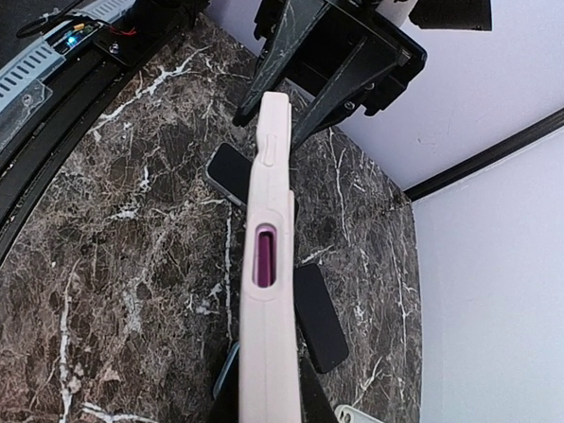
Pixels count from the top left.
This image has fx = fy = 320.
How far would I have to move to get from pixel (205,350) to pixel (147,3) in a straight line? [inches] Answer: around 16.8 in
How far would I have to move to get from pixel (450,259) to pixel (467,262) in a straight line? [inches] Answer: around 1.9 in
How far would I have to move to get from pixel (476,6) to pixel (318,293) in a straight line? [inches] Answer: around 14.9 in
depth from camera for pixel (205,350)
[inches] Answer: around 11.8 in
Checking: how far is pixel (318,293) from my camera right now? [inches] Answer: around 17.1 in
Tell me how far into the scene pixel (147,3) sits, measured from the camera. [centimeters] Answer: around 34.0 cm
